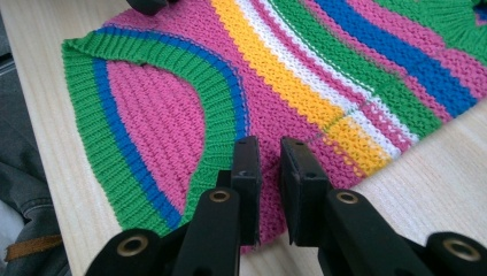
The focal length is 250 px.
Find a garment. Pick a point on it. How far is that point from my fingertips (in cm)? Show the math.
Where the fingertips would meet: pixel (262, 152), depth: about 11.2 cm
Garment: pixel (347, 75), depth: about 12.6 cm
Ahead = object depth - fingertip depth = 12.6 - 11.2 = 1.4 cm
Right of the fingertips: about 4.4 cm
Down from the fingertips: about -3.8 cm
Distance = sqrt(ahead^2 + right^2 + down^2) = sqrt(1.4^2 + 4.4^2 + (-3.8)^2) = 6.0 cm
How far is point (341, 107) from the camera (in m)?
0.120
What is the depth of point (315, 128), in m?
0.100
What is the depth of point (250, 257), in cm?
10.6
